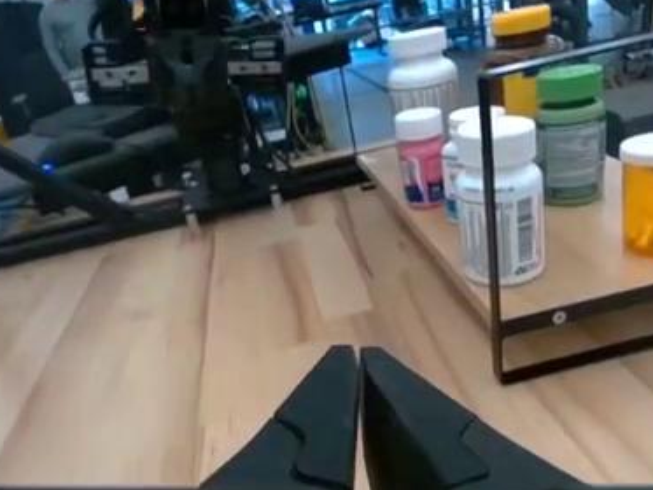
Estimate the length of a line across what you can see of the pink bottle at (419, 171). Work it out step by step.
True size ≈ 8.1 cm
Edges: (418, 109), (420, 207)
Apparent size = √((420 − 418)² + (207 − 109)²) = 98 px
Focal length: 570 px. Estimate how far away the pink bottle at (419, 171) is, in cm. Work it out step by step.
Distance from the camera = focal length × true size ÷ apparent size = 570 × 8.1 ÷ 98 = 47.1 cm
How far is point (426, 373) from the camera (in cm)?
36.0
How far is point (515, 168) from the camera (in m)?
0.32
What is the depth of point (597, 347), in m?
0.35
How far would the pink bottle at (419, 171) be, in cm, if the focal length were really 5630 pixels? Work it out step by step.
Distance from the camera = focal length × true size ÷ apparent size = 5630 × 8.1 ÷ 98 = 465.3 cm
